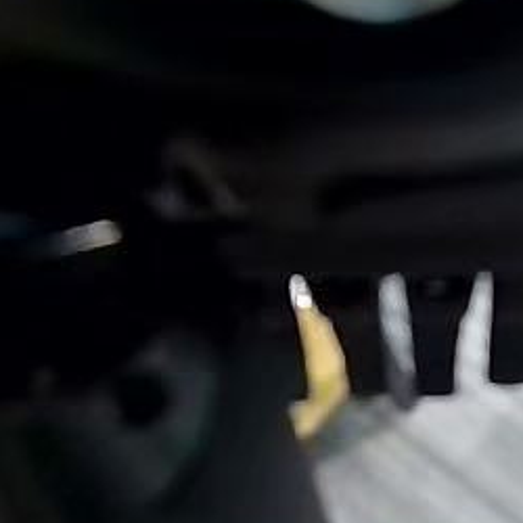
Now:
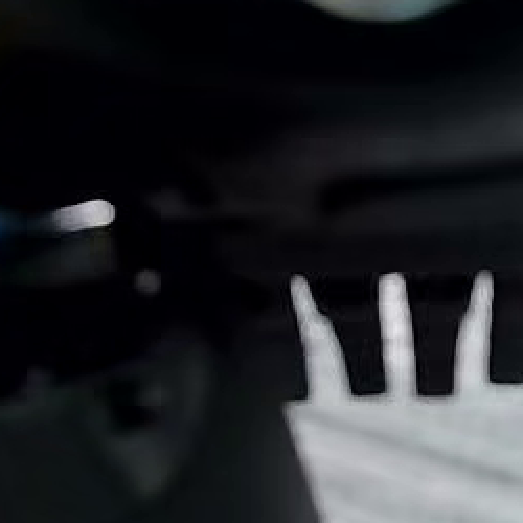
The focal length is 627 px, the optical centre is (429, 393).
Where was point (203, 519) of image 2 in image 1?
on the gripper
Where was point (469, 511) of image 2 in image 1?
out of view
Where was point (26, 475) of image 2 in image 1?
on the gripper
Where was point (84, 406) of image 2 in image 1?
on the gripper
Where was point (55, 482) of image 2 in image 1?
on the gripper
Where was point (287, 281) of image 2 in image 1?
on the gripper
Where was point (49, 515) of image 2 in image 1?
on the gripper
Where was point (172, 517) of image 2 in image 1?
on the gripper
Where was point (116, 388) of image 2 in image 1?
on the gripper
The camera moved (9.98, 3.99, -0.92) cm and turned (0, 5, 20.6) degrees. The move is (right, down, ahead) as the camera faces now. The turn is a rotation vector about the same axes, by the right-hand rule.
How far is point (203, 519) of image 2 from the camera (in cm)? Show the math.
In image 1: it moves with the camera, so can't triangulate
Depth ~ 7.6 cm
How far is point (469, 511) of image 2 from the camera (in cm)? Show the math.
In image 1: out of view, so can't triangulate
Depth ~ 58.0 cm
